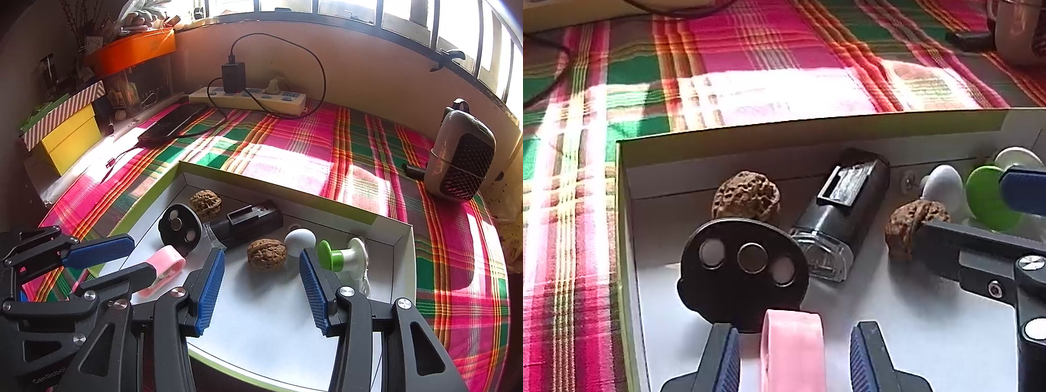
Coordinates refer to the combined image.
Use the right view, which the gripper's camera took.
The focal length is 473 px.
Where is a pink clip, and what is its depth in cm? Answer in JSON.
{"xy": [793, 390], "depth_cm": 13.1}
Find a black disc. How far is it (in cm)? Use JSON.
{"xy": [743, 268], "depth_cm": 16.2}
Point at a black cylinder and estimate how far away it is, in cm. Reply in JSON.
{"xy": [845, 211], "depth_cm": 19.0}
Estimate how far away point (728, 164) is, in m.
0.21
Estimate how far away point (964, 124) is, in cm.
23.8
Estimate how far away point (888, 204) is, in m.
0.23
